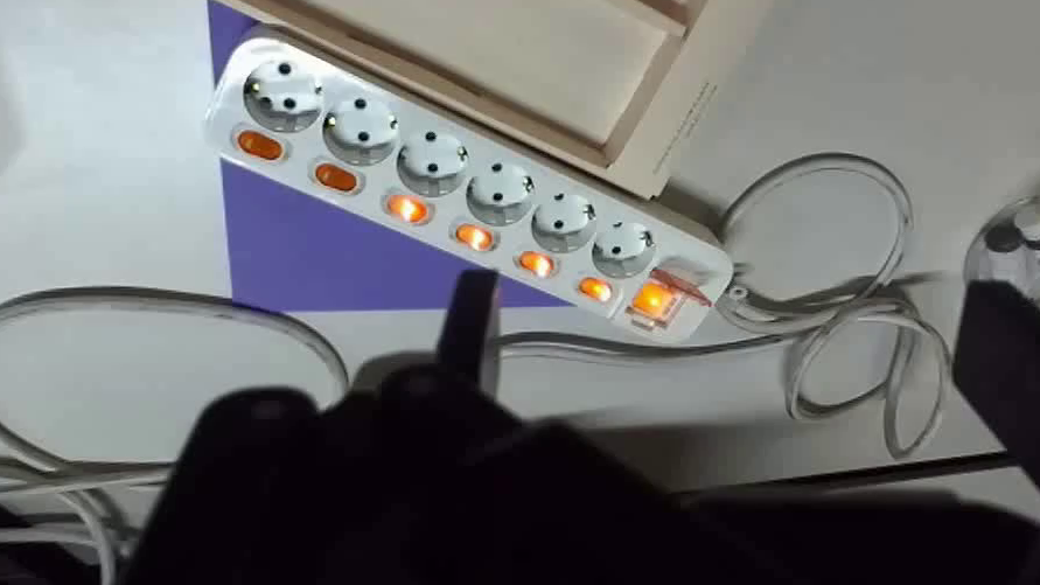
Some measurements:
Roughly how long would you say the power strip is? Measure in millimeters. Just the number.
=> 300
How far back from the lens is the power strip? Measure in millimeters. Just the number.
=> 462
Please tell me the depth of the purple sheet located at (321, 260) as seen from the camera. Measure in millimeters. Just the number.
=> 523
